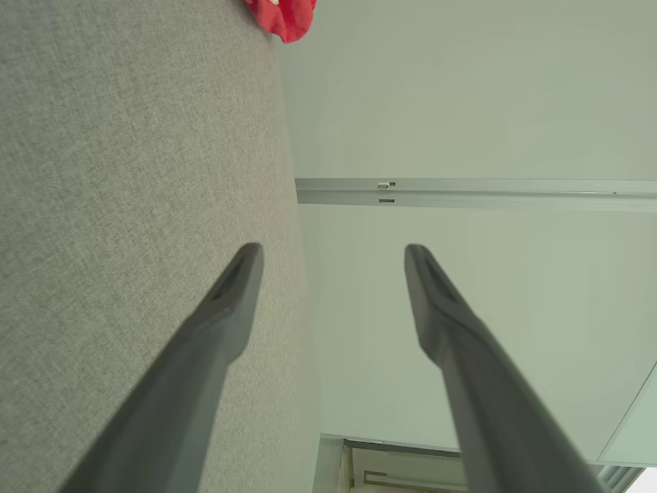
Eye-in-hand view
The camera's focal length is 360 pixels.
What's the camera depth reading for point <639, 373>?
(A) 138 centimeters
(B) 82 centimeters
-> B
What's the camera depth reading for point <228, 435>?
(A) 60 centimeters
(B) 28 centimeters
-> B
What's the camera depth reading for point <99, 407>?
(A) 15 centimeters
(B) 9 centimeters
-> A
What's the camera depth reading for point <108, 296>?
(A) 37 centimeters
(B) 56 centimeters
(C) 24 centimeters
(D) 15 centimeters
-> D
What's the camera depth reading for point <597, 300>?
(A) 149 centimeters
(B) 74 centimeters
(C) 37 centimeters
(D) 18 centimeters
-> B
